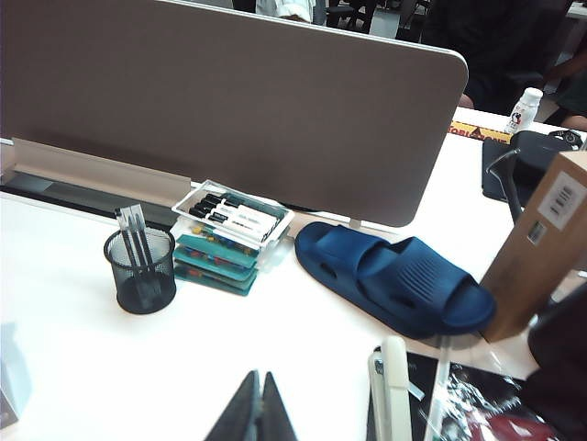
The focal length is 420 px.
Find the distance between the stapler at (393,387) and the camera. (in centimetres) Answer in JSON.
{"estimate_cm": 49.6}
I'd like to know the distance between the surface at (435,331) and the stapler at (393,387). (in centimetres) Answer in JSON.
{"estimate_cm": 12.2}
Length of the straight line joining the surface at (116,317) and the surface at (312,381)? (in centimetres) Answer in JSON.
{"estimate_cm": 28.8}
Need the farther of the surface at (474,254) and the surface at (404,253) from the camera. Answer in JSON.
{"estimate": "surface at (474,254)"}
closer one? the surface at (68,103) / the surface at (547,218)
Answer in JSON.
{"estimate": "surface at (547,218)"}
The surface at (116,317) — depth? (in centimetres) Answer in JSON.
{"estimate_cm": 59.2}
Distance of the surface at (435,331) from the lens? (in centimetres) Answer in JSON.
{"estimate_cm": 58.0}
